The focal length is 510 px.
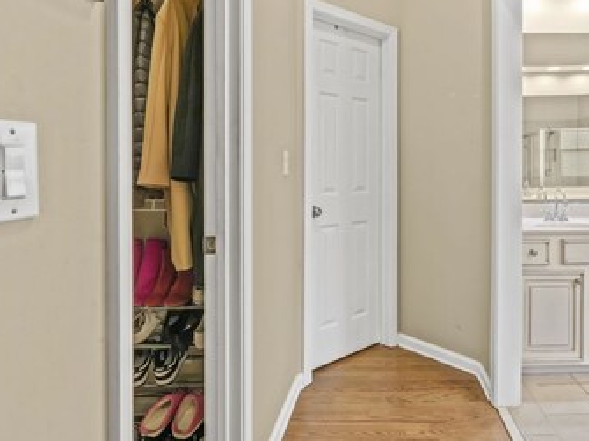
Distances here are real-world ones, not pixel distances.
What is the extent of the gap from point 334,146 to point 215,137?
153cm

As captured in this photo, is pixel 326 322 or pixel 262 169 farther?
pixel 326 322

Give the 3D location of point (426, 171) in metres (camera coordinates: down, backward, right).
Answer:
(-0.32, -3.27, 0.88)

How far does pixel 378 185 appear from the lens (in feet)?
11.3

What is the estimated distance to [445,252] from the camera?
10.4 ft

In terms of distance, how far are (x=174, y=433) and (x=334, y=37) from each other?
2275 millimetres

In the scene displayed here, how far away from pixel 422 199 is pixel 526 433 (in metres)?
1.52

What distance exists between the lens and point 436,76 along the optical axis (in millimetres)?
3139

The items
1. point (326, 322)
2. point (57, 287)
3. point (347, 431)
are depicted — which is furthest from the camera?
point (326, 322)

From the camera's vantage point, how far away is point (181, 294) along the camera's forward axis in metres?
2.35

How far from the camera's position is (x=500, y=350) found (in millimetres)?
2549

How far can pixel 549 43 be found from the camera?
3.23 metres

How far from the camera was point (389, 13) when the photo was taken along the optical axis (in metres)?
3.28

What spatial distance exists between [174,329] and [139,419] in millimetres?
406

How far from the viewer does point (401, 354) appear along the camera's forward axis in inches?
134

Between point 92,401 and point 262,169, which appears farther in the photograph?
point 262,169

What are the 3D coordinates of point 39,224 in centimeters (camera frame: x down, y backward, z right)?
(0, -81, -35)

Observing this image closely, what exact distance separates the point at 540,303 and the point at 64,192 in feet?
9.05

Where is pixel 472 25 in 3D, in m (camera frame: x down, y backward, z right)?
(-1.18, -2.86, 1.07)

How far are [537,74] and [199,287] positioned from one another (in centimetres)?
263

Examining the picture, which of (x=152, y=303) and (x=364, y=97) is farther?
(x=364, y=97)

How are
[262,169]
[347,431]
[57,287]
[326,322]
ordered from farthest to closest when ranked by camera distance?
[326,322] → [347,431] → [262,169] → [57,287]

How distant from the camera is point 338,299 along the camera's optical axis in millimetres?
3337
